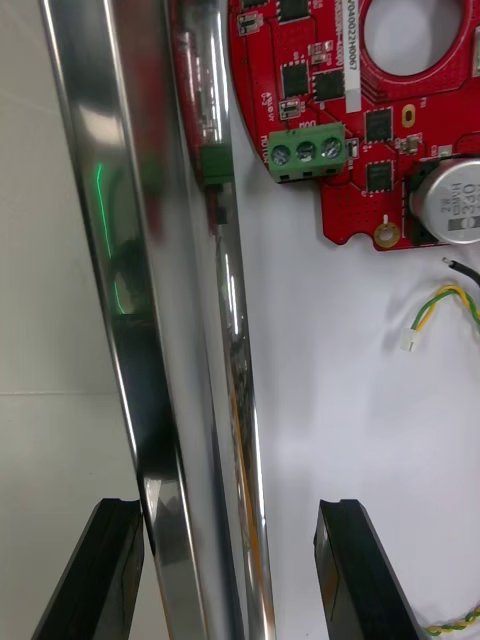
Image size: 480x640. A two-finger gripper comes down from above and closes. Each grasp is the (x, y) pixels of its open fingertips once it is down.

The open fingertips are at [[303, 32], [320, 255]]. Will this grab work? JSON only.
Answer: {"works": true}

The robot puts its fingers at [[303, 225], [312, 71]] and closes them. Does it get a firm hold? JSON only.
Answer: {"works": true}

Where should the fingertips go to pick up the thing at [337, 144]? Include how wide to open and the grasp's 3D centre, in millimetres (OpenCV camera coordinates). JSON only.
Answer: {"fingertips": [[296, 71], [313, 229]], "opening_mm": 33, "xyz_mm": [16, -36, 87]}

